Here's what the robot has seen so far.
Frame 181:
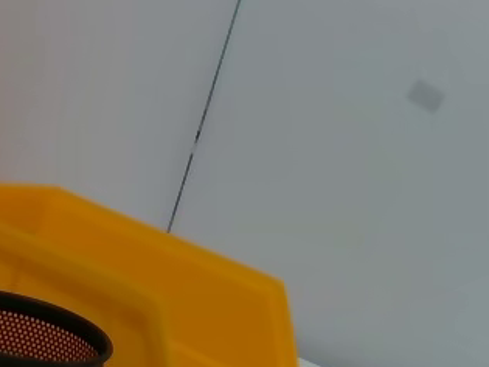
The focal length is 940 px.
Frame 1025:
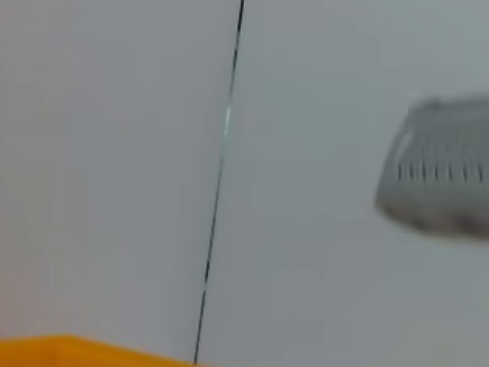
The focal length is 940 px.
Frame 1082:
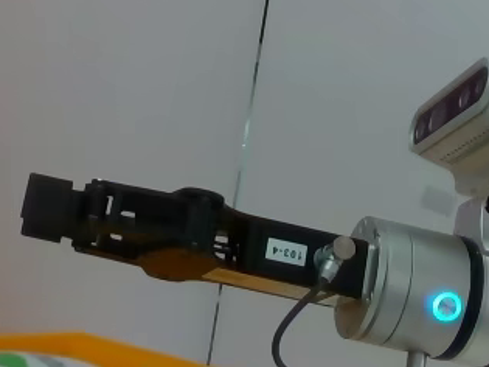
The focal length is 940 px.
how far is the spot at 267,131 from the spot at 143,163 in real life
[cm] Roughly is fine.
19
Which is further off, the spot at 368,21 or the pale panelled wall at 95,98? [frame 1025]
spot at 368,21
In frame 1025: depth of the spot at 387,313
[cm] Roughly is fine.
87
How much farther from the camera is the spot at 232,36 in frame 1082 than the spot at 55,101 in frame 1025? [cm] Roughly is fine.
22
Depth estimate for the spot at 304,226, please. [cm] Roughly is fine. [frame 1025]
90
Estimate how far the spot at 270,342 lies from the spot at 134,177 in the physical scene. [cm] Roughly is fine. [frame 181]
31
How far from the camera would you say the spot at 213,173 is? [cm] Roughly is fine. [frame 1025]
92
